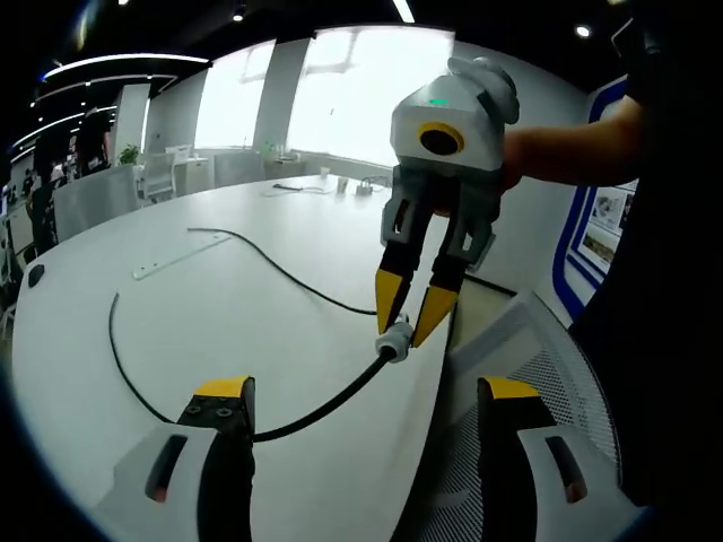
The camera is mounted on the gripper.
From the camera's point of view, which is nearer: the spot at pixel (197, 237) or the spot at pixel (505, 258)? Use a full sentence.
Depth-wise, of the spot at pixel (197, 237) and the spot at pixel (505, 258), the nearer is the spot at pixel (197, 237).
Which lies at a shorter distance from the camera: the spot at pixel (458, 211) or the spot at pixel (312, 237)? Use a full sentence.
Comparing the spot at pixel (458, 211) and the spot at pixel (312, 237), the smaller distance from the camera belongs to the spot at pixel (458, 211).
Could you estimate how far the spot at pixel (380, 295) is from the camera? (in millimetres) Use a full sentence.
Looking through the camera, the spot at pixel (380, 295) is about 177 millimeters away.
